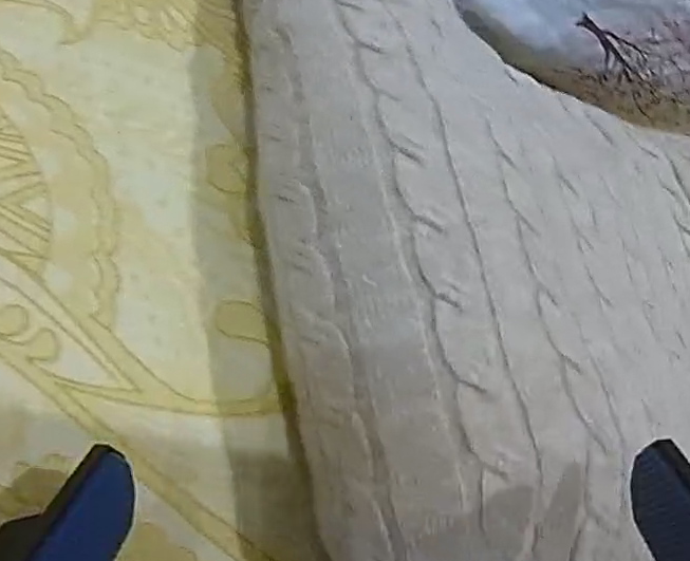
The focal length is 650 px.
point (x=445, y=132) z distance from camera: 17 cm
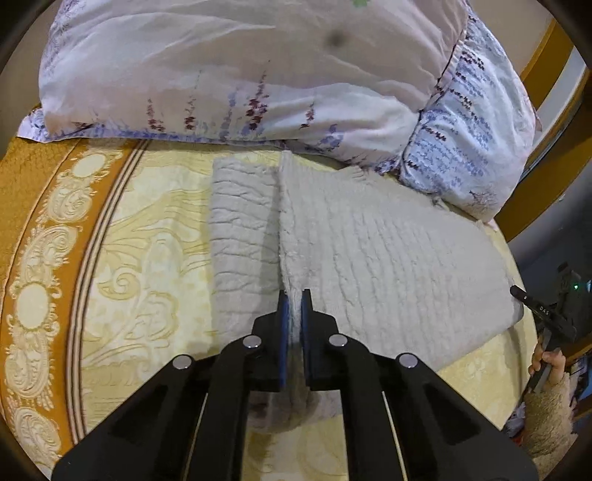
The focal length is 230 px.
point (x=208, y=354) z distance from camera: 12 cm
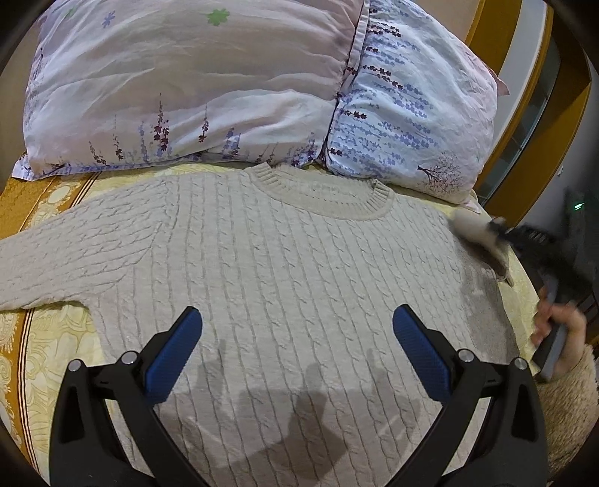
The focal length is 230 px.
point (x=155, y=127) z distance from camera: 21 cm
